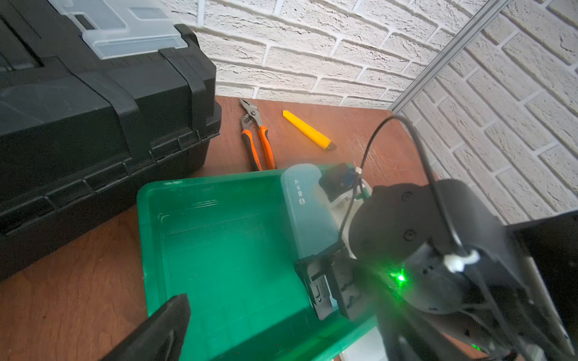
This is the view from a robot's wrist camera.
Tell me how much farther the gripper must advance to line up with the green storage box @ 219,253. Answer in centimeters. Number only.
15.8
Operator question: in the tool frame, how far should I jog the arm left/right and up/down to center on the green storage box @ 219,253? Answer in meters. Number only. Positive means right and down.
(-0.094, 0.126)
